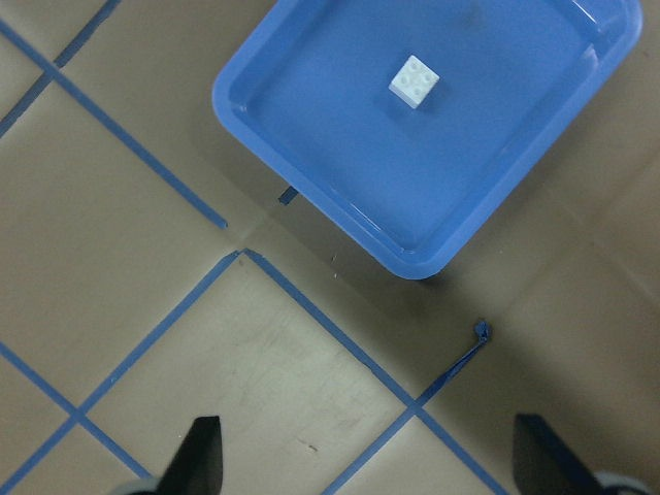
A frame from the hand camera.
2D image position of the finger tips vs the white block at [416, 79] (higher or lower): lower
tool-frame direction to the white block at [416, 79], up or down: up
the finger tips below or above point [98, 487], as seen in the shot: above
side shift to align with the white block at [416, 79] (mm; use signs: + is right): 68
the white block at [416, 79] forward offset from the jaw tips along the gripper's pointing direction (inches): 12.6
